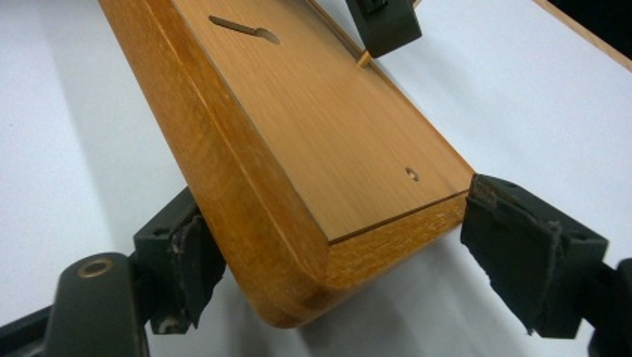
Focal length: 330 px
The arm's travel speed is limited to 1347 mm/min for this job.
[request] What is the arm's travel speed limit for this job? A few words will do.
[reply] 1347 mm/min
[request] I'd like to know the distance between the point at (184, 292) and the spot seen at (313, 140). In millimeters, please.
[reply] About 48 millimeters, straight-line.
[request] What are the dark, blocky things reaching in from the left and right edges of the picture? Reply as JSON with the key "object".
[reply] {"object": "gripper fingers"}
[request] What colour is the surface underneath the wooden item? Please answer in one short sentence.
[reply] The surface is white.
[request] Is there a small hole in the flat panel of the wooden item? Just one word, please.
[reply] Yes
